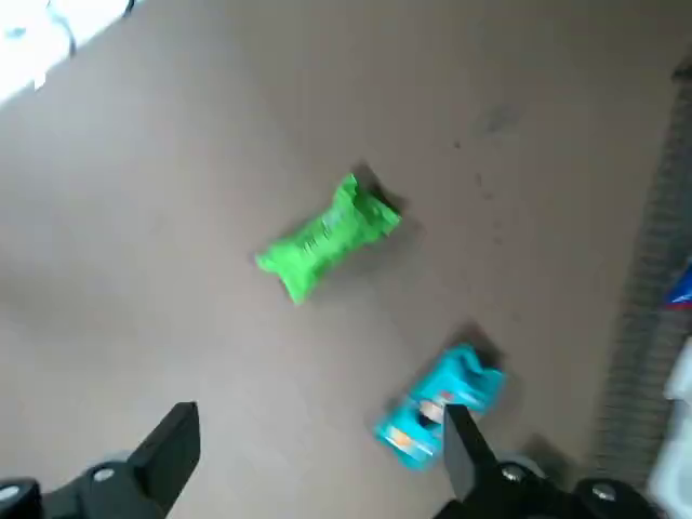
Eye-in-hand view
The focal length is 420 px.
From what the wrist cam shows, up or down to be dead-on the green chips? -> Up.
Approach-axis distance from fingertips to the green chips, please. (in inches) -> About 8 in.
